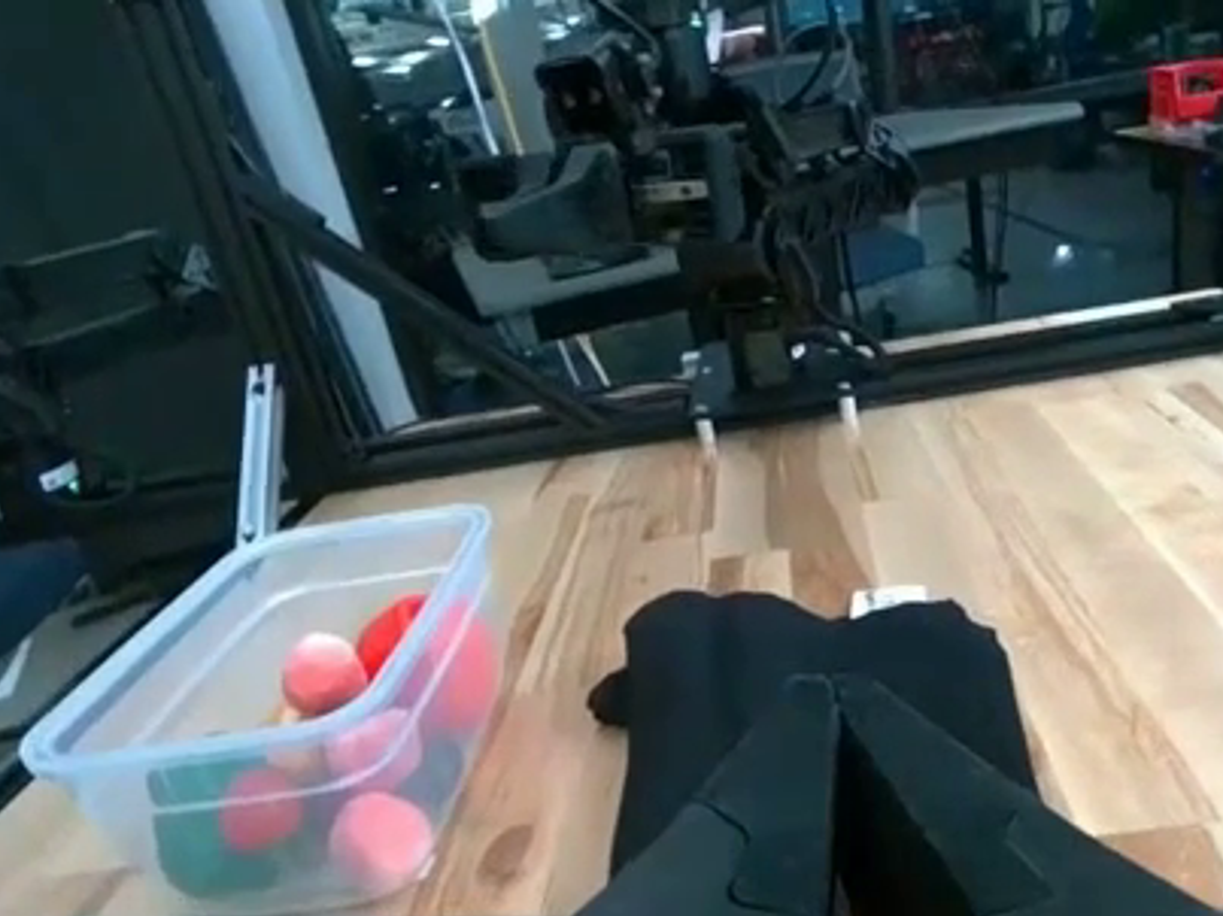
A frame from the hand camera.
Operator: open gripper how much for the pink round fruit seen at (374, 756)?
Robot: 3.2 cm
Operator: distance camera the pink round fruit seen at (374, 756)
Robot: 31.7 cm
